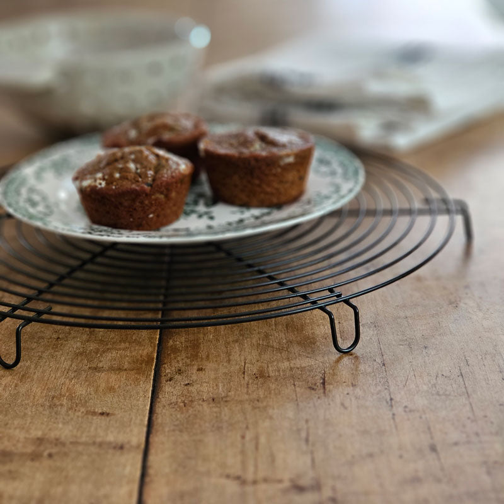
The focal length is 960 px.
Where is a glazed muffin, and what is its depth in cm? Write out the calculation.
Pixel: (134, 188)
Edge pixels: (77, 190), (189, 184)
Size in pixels = √((189 - 77)² + (190 - 184)²) = 112 px
Physical size ≈ 6.4 cm
Distance from the camera = focal length × physical size / size in pixels = 960 × 6.4 / 112 = 54.9 cm
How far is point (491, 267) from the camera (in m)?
0.563
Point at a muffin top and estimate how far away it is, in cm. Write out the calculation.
Pixel: (131, 169)
Edge pixels: (72, 177), (191, 164)
Size in pixels = √((191 - 72)² + (177 - 164)²) = 120 px
Physical size ≈ 6.9 cm
Distance from the camera = focal length × physical size / size in pixels = 960 × 6.9 / 120 = 55.2 cm
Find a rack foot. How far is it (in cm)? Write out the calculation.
Pixel: (334, 325)
Edge pixels: (334, 289), (349, 351)
Size in pixels = √((349 - 334)² + (351 - 289)²) = 64 px
Physical size ≈ 3.2 cm
Distance from the camera = focal length × physical size / size in pixels = 960 × 3.2 / 64 = 48.0 cm
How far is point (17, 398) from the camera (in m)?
0.466
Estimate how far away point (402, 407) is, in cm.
45.4
